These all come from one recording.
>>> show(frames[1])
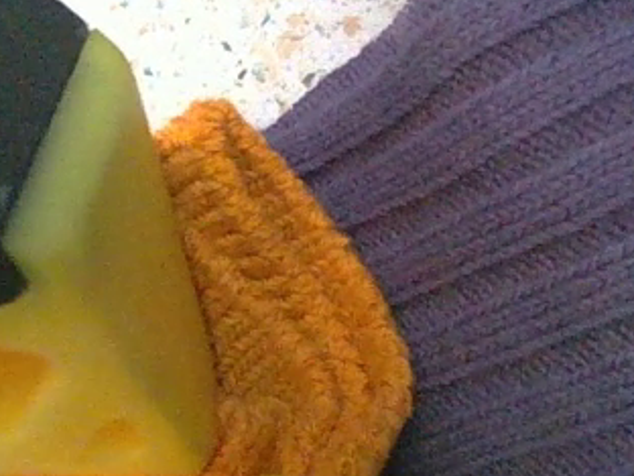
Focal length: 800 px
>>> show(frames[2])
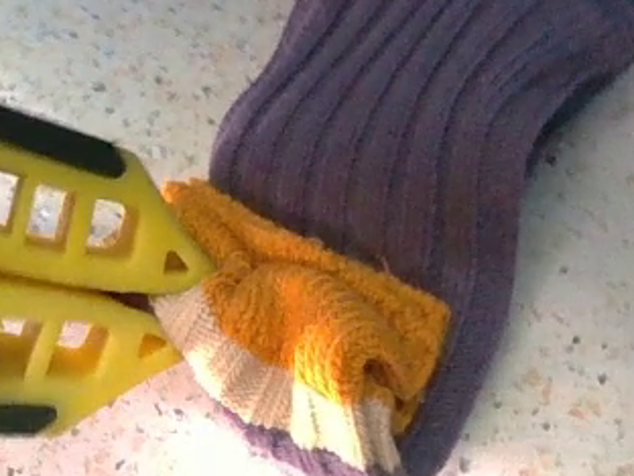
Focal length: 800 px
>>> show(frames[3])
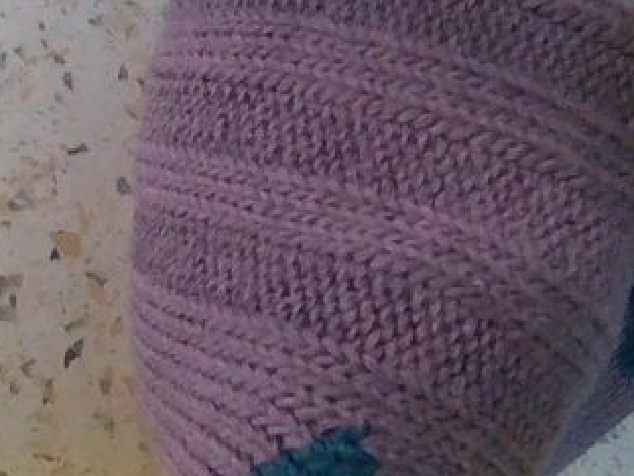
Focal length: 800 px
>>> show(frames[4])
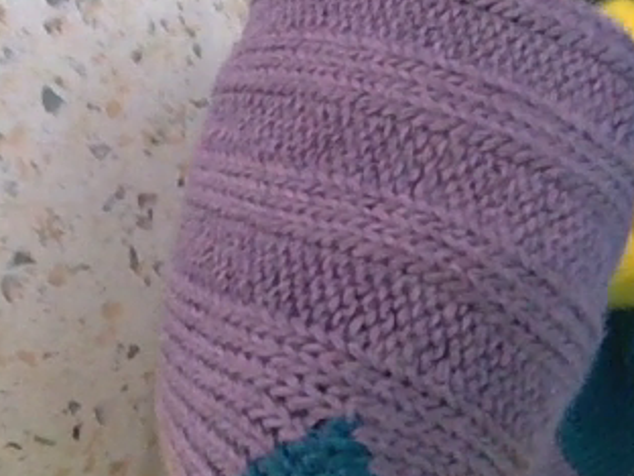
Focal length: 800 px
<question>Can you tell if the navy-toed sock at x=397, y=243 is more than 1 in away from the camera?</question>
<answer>Yes</answer>
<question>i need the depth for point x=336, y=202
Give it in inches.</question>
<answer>2.5 in</answer>
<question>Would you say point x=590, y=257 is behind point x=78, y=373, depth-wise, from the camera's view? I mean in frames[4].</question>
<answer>No</answer>
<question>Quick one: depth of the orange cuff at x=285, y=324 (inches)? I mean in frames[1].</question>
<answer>3.7 in</answer>
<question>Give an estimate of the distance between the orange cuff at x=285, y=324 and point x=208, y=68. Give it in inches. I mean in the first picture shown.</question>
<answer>2.0 in</answer>
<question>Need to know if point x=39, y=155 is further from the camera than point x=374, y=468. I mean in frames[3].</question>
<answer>Yes</answer>
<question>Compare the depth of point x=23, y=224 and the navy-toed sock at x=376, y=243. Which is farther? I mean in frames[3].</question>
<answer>Point x=23, y=224</answer>
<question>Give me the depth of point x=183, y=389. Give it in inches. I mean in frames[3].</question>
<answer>2.6 in</answer>
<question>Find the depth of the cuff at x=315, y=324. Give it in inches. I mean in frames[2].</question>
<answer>5.7 in</answer>
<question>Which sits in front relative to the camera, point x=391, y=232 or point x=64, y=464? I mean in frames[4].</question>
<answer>Point x=391, y=232</answer>
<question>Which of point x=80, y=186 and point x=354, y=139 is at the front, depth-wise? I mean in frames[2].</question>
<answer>Point x=80, y=186</answer>
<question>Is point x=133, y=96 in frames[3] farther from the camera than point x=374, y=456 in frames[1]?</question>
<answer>Yes</answer>
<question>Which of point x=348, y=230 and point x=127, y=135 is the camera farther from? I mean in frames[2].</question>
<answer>Point x=127, y=135</answer>
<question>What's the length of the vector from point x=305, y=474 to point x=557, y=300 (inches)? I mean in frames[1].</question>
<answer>1.3 in</answer>
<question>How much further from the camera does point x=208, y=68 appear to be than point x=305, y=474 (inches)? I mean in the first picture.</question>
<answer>1.6 in</answer>
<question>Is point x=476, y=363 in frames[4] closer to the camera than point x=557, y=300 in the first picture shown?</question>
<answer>Yes</answer>
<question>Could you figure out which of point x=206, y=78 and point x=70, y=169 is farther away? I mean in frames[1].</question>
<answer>Point x=206, y=78</answer>
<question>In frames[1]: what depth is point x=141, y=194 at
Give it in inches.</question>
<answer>2.8 in</answer>
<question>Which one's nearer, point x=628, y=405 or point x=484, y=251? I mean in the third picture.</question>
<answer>Point x=484, y=251</answer>
